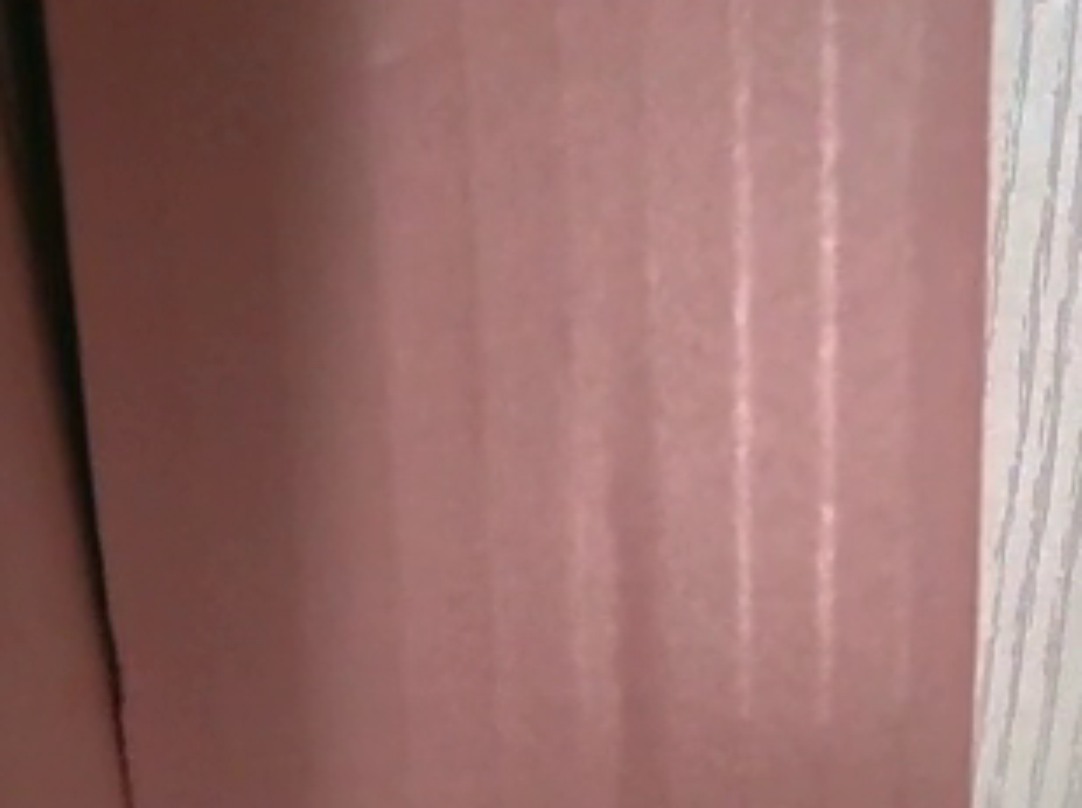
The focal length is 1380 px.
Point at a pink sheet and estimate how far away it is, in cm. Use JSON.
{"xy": [519, 15], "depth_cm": 5.5}
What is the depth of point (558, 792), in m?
0.06
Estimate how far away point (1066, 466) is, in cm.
16.9
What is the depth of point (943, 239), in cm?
6.1
